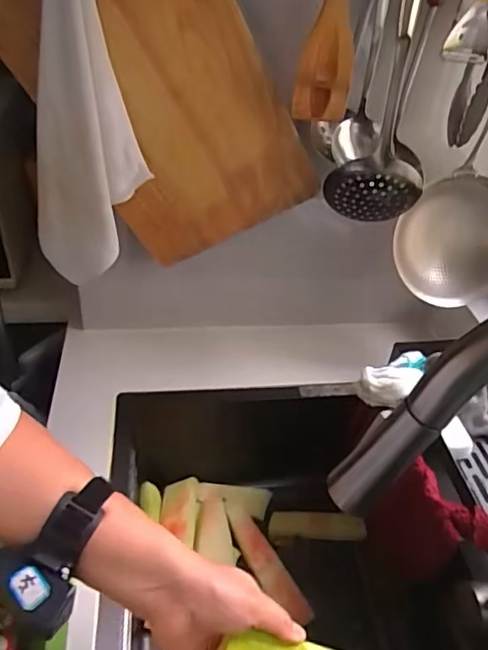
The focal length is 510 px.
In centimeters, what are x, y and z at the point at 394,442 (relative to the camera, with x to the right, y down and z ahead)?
(9.2, 7.1, 31.4)

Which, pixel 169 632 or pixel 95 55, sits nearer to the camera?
pixel 169 632

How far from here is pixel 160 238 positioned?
26.86 inches

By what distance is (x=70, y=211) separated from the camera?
0.616 meters

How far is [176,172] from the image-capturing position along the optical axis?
2.055ft

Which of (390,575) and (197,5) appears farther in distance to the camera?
(390,575)

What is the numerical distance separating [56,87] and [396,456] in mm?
492

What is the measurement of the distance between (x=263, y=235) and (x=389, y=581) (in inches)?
22.73

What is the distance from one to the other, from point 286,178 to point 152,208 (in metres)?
0.174

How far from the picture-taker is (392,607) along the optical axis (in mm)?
700

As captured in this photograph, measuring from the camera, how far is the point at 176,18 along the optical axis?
1.680 feet

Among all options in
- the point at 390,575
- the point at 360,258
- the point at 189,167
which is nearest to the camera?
the point at 189,167

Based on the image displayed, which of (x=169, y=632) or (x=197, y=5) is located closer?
(x=169, y=632)

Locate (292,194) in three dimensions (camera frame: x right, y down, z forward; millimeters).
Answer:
(61, -166, 638)

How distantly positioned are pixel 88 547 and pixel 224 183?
1.393 ft

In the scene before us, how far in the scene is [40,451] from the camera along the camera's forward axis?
1.401ft

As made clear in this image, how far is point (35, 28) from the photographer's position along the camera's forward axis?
504 mm

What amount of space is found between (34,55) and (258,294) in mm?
520

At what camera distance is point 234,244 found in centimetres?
93.1

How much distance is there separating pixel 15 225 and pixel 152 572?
69.8 centimetres

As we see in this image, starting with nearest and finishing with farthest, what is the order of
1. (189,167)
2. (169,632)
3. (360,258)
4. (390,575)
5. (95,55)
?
1. (169,632)
2. (95,55)
3. (189,167)
4. (390,575)
5. (360,258)

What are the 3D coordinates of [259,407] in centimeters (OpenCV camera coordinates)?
(2.6, 13.4, 85.1)

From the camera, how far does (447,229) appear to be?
0.693 m
